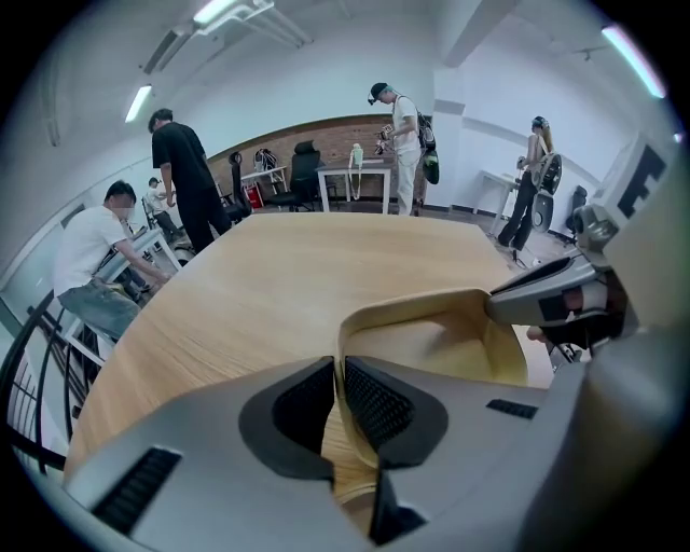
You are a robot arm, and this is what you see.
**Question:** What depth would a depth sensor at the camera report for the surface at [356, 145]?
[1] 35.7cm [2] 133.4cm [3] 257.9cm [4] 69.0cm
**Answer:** 2

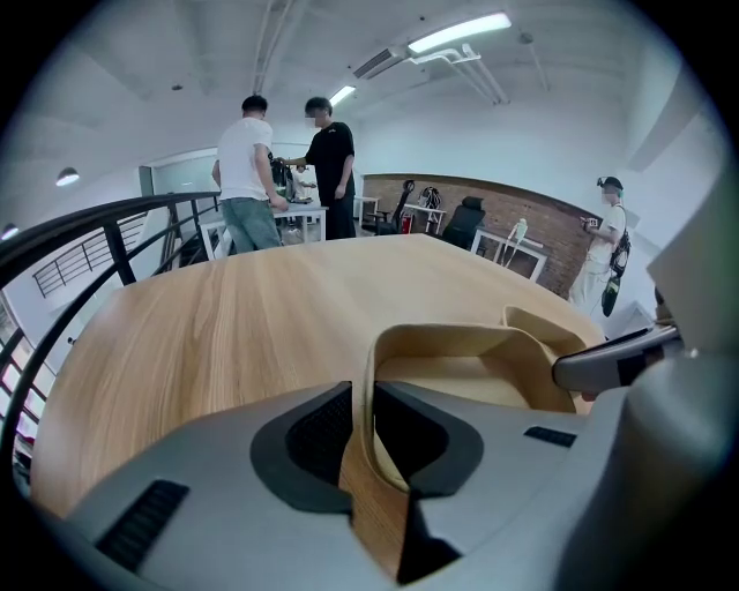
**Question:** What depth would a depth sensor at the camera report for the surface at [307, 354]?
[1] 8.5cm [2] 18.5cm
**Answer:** 2

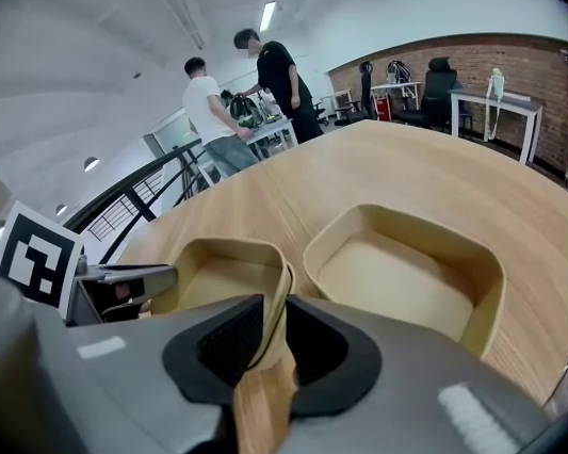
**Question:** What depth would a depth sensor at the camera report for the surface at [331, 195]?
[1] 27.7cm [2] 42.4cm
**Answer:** 1

